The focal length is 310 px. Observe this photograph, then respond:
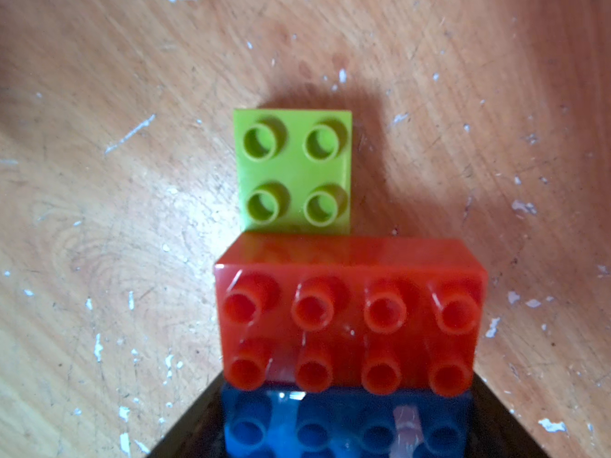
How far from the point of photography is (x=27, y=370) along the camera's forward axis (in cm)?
15.0

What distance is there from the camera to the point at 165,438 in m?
0.076

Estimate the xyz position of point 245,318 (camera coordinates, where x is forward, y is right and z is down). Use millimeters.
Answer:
(74, -13, 19)

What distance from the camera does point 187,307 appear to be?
0.419 ft

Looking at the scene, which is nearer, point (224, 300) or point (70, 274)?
point (224, 300)

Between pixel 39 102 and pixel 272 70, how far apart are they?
78 mm

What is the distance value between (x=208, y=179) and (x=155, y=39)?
1.67 inches

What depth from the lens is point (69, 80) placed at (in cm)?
10.7

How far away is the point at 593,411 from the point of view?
117 mm

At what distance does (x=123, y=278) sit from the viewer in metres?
0.128

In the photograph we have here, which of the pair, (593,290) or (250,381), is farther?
(593,290)

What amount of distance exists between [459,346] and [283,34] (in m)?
0.094

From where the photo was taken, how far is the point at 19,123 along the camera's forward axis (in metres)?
0.115

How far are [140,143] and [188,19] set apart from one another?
40 mm

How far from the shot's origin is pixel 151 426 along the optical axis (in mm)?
150

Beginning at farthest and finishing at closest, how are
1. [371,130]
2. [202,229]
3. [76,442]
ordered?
[76,442] → [202,229] → [371,130]

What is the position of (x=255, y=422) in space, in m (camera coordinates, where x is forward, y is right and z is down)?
(0.078, -0.011, 0.042)

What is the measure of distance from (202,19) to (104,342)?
0.121m

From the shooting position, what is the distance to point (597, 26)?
7.6 cm

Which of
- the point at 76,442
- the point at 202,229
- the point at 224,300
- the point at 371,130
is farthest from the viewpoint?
the point at 76,442

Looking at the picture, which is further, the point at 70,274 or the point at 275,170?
the point at 70,274

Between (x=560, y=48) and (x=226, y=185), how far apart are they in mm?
113

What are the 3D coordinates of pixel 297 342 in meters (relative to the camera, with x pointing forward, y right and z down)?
(0.076, -0.001, 0.025)
